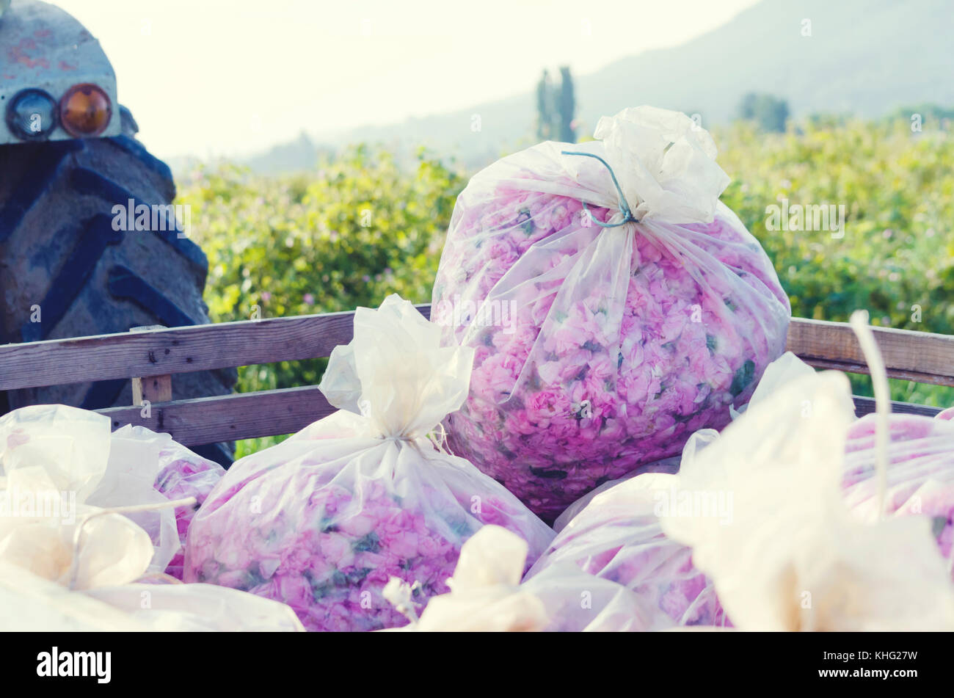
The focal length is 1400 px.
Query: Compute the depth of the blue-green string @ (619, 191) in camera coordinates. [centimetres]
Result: 266.0 centimetres
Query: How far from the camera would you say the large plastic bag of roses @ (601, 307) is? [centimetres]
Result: 261.4 centimetres
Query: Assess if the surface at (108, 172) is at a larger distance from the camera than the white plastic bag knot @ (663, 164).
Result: yes
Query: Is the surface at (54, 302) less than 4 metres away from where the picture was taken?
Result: yes
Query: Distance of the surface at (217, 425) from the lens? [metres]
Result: 3.122 metres
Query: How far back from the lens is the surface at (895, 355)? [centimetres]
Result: 293.1 centimetres
